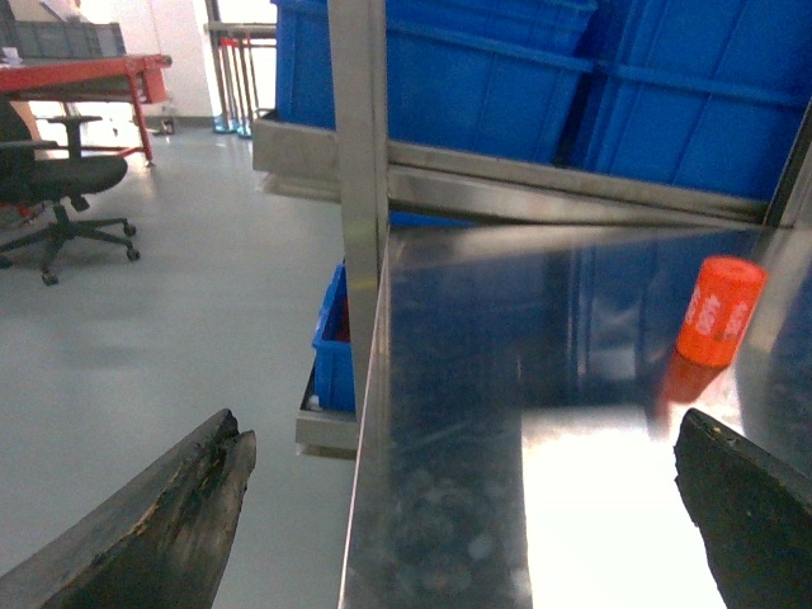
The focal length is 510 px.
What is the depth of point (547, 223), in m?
0.747
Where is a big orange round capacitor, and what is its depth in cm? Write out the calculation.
Pixel: (731, 282)
Opposite edges: (703, 364), (738, 259)
Size in the image = √((738 − 703)² + (364 − 259)²) = 111 px
Physical size ≈ 9.2 cm
Depth = focal length × physical size ÷ size in the image = 510 × 9.2 ÷ 111 = 42.3 cm
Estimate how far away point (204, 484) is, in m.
0.083
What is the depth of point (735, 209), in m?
0.771
